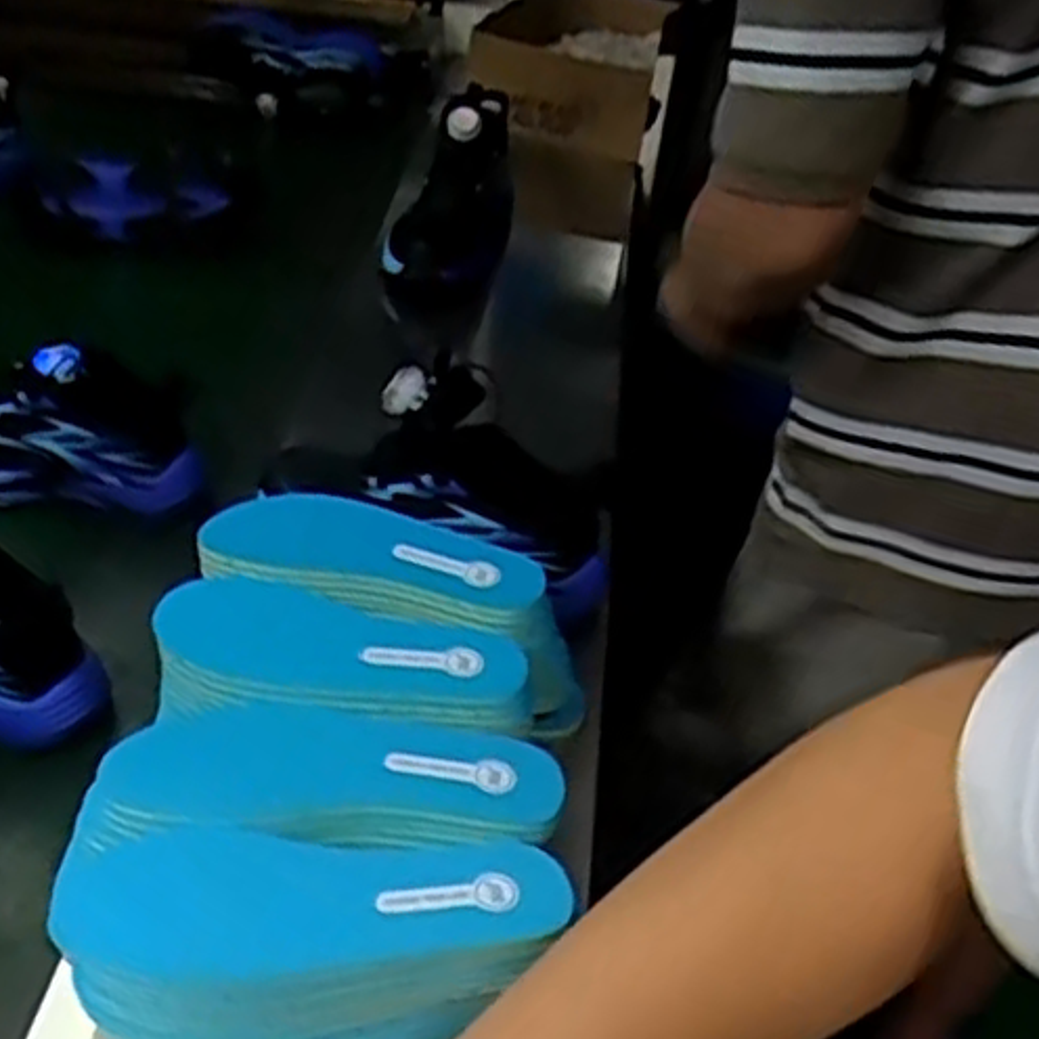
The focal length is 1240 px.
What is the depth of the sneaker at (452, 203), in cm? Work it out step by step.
Edge pixels: (507, 96), (411, 328)
Actual size across the view ≈ 21.5 cm
Size in the image = √((507 − 411)² + (328 − 96)²) = 251 px
Depth = focal length × actual size / size in the image = 1240 × 21.5 / 251 = 106.2 cm
